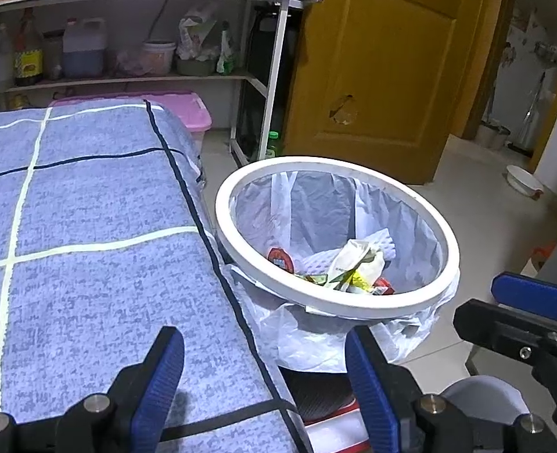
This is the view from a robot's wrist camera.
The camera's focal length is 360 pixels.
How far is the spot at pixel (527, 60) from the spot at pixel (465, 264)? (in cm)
My estimate is 253.6cm.
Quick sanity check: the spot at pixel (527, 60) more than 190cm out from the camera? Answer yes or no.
yes
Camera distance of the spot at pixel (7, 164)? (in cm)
32.2cm or so.
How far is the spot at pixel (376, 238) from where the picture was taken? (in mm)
Roughly 402mm from the viewpoint.
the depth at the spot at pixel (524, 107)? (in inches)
I'd say 105.8in.
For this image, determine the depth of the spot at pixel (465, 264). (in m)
Roughly 1.209m.
